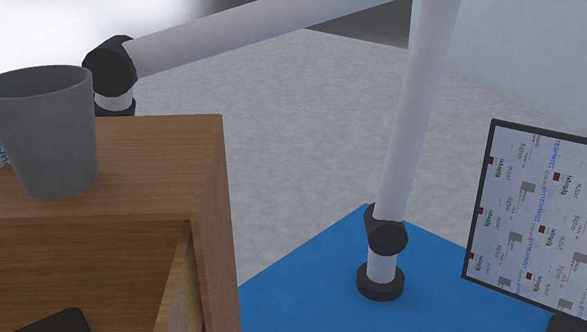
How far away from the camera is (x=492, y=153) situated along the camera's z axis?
833 mm

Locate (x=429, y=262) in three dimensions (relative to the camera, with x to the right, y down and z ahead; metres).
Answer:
(0.316, 0.224, 1.132)

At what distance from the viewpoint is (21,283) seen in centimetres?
45.7

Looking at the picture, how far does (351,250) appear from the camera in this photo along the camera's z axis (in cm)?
117.7

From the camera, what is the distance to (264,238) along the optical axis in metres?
2.432

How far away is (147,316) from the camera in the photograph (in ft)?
1.480

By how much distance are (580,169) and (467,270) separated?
0.298 meters

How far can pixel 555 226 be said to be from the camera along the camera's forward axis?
0.820 meters

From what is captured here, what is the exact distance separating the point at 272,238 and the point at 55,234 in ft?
6.625

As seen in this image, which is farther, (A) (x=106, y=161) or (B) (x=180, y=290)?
(A) (x=106, y=161)

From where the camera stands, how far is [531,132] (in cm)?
78.2

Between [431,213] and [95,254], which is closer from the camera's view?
[95,254]

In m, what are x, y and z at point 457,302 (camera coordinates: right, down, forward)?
(0.342, 0.286, 1.018)

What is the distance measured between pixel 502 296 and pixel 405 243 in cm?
26.6

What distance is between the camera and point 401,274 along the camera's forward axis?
104.6cm

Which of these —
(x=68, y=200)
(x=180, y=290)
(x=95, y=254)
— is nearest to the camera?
(x=180, y=290)

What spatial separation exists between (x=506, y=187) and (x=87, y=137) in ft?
2.305
